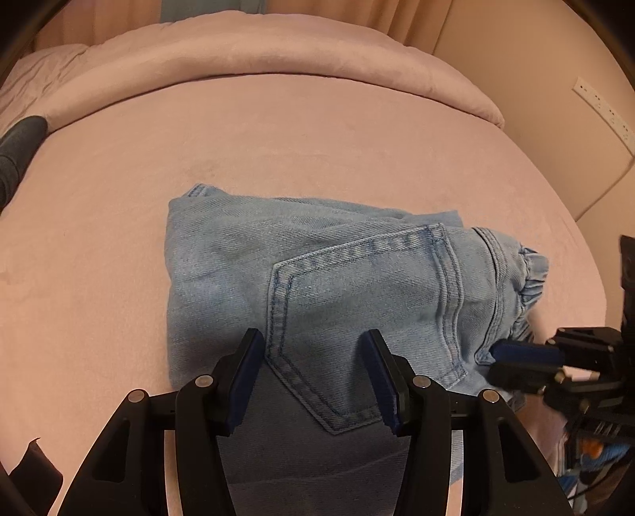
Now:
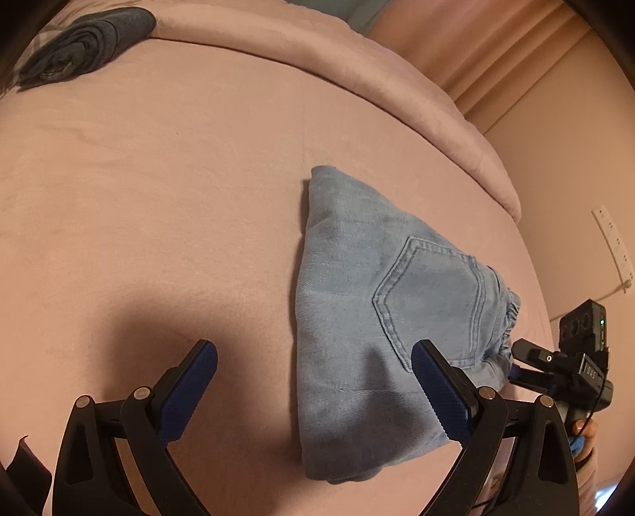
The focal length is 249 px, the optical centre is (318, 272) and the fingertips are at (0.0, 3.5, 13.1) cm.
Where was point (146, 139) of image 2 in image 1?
[44, 251]
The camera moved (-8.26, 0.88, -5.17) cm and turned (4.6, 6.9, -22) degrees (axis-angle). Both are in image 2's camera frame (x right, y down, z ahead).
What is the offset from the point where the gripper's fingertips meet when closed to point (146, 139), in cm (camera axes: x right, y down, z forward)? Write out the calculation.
In image 1: (44, 251)
Lens distortion: too large to triangulate
Depth by eye ≈ 13.8 cm
Right of the camera ≈ -13.5 cm
Down from the camera ≈ -10.4 cm
Offset = (right, down, depth) - fingertips = (-13.5, -10.4, 13.8) - (0.0, 3.5, 13.1) = (-13.5, -13.9, 0.7) cm
If I closed now, would that point be between the fingertips? no
